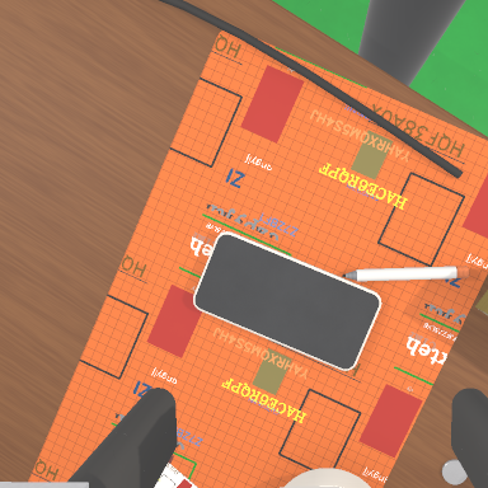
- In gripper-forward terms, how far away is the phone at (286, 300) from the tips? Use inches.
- 9 in
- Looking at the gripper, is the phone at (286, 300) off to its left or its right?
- left
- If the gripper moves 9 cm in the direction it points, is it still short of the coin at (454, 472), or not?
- yes
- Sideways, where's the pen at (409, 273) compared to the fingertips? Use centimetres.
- right by 8 cm
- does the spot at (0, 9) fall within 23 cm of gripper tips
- no
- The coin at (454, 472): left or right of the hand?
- right
